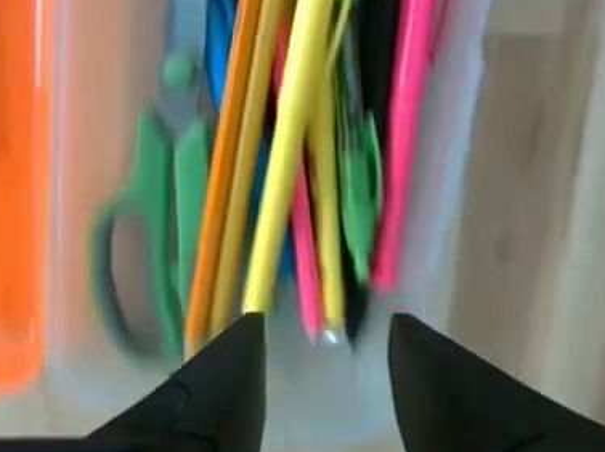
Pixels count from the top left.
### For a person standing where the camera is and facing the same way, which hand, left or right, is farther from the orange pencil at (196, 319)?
Right.

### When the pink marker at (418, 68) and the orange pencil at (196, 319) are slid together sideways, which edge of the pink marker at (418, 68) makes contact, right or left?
Left.

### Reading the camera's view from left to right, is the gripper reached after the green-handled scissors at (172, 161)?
Yes.

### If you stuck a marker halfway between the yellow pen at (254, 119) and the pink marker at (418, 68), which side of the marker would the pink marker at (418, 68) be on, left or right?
Right.

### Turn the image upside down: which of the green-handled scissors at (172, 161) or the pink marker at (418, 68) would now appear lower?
The pink marker.

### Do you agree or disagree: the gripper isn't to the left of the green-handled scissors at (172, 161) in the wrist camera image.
Agree.

